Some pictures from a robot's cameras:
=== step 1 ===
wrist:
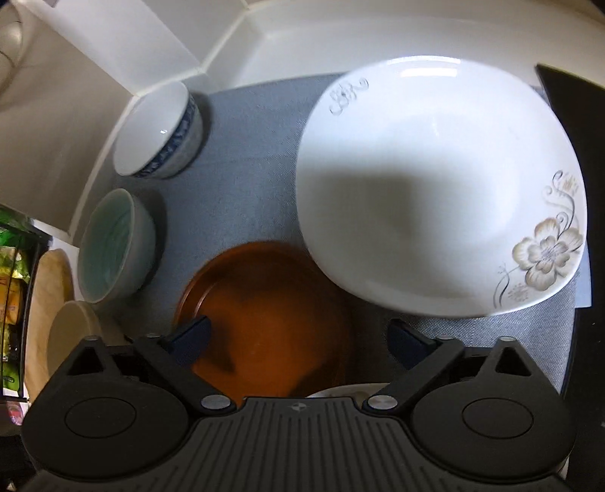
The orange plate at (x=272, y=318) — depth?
Roughly 19.7 centimeters.

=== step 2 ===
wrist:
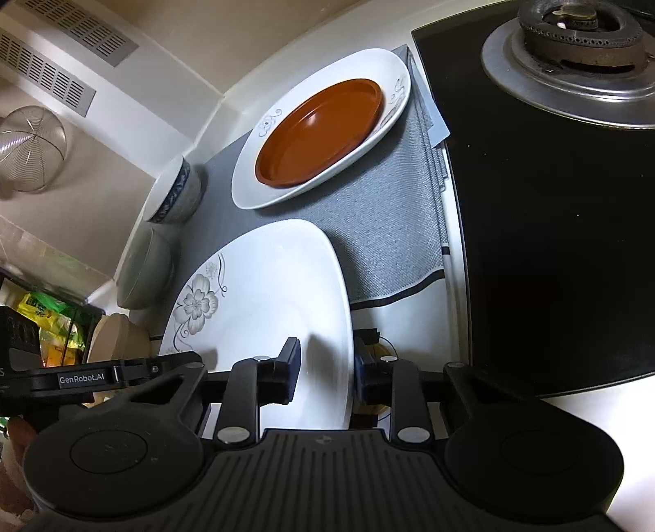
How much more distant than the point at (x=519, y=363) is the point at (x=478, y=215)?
Roughly 4.4 centimeters.

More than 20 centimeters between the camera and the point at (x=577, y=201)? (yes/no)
No.

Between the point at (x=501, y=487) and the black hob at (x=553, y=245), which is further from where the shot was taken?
The black hob at (x=553, y=245).

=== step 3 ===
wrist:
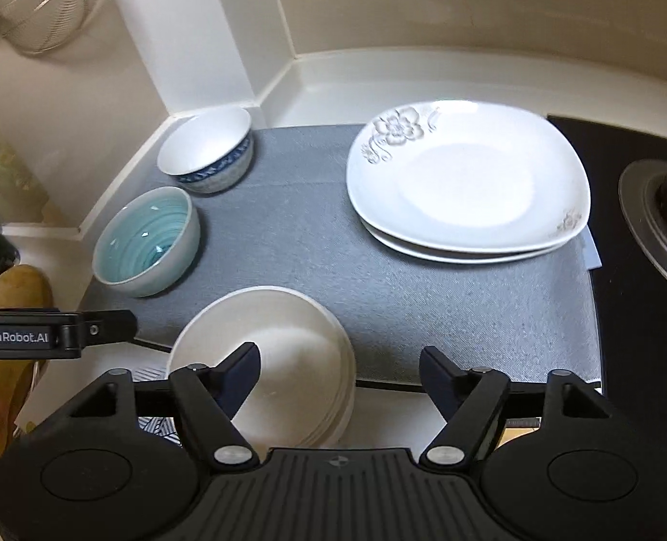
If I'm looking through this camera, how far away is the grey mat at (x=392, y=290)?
Roughly 28.5 centimeters.

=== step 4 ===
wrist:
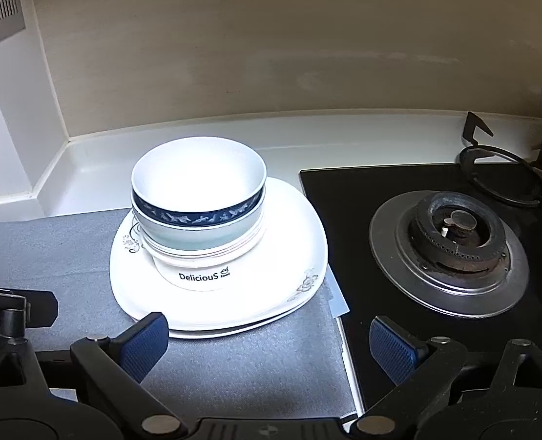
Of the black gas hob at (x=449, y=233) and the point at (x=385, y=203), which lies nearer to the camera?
The black gas hob at (x=449, y=233).

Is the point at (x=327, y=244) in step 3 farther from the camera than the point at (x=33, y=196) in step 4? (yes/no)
No.

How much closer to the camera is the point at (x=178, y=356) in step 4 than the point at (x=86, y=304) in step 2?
31.9 centimeters.

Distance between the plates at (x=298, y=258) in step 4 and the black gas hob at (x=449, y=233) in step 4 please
Roughly 18.1 centimeters.

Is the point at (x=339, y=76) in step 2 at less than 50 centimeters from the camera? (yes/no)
Yes.

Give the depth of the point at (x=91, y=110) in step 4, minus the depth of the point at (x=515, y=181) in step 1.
38.2 centimeters.

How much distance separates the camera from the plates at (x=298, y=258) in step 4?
Roughly 36.1 centimeters.

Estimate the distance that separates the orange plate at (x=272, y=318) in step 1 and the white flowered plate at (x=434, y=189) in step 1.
Roughly 14.1 centimeters.

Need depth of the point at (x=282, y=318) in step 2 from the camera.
Roughly 18.5 centimeters.

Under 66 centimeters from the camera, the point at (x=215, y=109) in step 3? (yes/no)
Yes.

